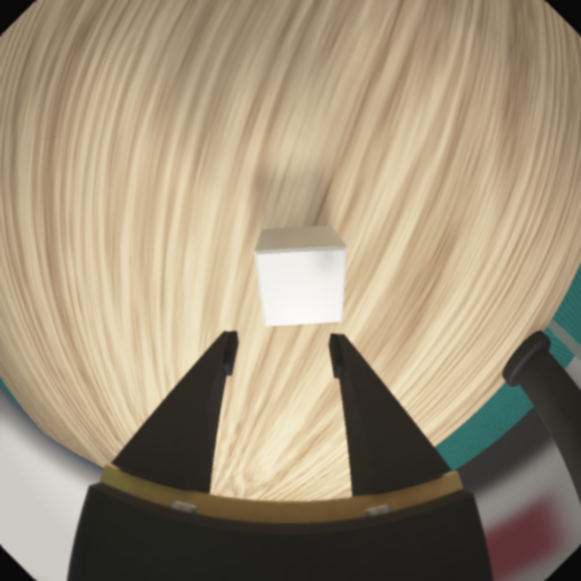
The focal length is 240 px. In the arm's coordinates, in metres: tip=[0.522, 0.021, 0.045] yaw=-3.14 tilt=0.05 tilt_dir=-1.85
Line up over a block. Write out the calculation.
Block: at (301, 275)
Going straight down, the gripper lands at: (283, 305)
Gap right in the picture ≈ 0.008 m
Gap up in the picture ≈ 0.016 m
Picture right, in the arm's axes = (cos(yaw), sin(yaw)) = (cos(-3.14), sin(-3.14)) = (-1.000, -0.002)
Picture up, in the arm's axes = (-sin(yaw), cos(yaw)) = (0.002, -1.000)
Move = gap right · picture right + gap up · picture up = 0.008 · (-1.000, -0.002) + 0.016 · (0.002, -1.000) = (-0.008, -0.016) m
Target = tip + move = (0.522, 0.021) + (-0.008, -0.016) = (0.514, 0.005) m
Length of the move = √((-0.008)² + (-0.016)²) = 0.018 m
Already lined up (within 0.02 m)? 0.018 < 0.02, so yes
